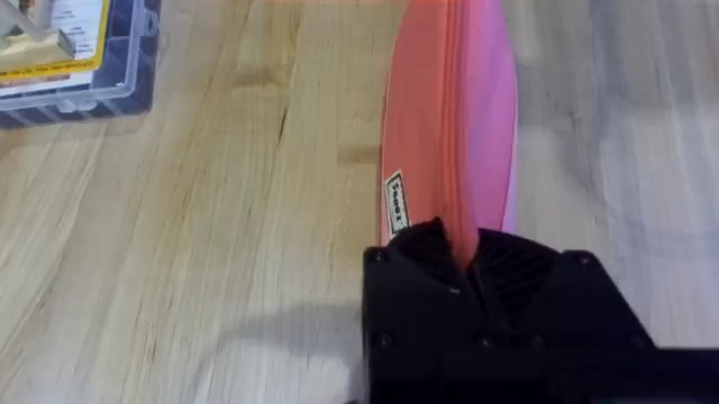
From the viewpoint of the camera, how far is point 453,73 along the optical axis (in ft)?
0.678

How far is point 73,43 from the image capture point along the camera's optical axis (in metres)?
0.300

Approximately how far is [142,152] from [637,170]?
0.355m

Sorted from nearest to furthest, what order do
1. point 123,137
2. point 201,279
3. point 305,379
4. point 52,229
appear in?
point 305,379, point 201,279, point 52,229, point 123,137

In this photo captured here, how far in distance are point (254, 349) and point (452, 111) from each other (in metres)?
0.184

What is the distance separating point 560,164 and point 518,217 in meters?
0.051

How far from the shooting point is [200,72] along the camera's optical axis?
0.330 metres

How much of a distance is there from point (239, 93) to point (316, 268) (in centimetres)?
15.4

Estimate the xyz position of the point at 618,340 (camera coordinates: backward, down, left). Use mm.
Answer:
(-108, 35, -69)

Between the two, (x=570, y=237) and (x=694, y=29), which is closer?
(x=570, y=237)

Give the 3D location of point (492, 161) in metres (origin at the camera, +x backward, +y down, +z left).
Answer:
(-0.227, -0.025, -0.076)

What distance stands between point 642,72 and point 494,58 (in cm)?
15.3

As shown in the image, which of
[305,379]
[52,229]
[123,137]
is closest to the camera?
[305,379]

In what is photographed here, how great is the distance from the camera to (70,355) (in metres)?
0.262

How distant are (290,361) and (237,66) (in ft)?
0.751

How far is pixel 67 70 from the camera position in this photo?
0.292 meters

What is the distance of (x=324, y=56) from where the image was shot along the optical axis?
12.89 inches

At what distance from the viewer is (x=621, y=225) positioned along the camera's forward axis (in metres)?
0.267

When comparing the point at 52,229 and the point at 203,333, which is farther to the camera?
the point at 52,229

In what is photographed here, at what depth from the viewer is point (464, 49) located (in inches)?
8.33

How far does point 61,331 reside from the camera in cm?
26.8

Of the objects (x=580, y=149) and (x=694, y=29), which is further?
(x=694, y=29)

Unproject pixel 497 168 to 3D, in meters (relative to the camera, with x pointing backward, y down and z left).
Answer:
(-0.229, -0.021, -0.079)
